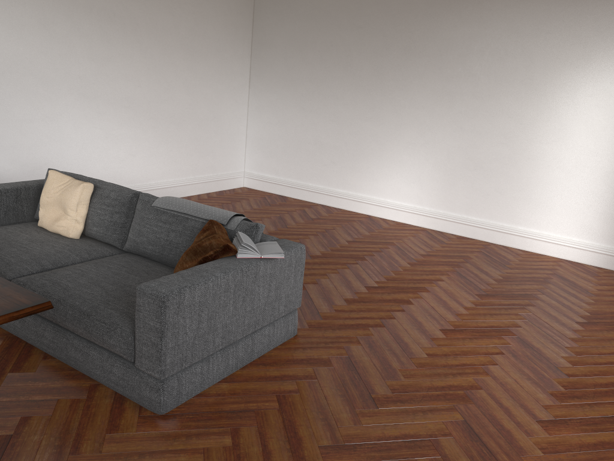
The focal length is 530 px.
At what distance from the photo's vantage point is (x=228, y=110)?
25.5ft

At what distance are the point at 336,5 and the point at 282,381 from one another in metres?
5.60

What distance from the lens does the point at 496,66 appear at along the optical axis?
240 inches

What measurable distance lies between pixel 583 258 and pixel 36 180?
18.5 feet

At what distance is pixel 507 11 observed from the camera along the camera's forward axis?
5.93m

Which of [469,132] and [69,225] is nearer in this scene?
[69,225]

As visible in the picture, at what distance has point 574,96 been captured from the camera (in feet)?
18.8

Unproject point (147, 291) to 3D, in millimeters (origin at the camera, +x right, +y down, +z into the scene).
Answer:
(-754, 233, 2518)

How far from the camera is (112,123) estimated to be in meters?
6.16

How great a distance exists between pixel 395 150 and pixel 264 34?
265cm

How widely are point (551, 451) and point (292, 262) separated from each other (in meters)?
1.75

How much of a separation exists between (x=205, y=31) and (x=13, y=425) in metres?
5.84

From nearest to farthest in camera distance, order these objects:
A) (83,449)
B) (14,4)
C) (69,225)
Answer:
(83,449) < (69,225) < (14,4)

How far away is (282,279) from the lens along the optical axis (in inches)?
131

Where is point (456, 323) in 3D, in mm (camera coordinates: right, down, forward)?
(1138, 623, 4060)

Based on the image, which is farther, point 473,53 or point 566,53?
point 473,53

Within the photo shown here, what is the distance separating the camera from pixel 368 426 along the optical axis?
8.92 feet

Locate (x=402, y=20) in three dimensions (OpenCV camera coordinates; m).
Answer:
(1.18, -2.74, 6.59)

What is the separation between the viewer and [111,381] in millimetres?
2805

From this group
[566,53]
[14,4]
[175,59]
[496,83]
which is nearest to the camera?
[14,4]

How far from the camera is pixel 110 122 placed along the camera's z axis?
6.14 m

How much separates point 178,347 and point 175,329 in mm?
115

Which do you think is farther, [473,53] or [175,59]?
[175,59]
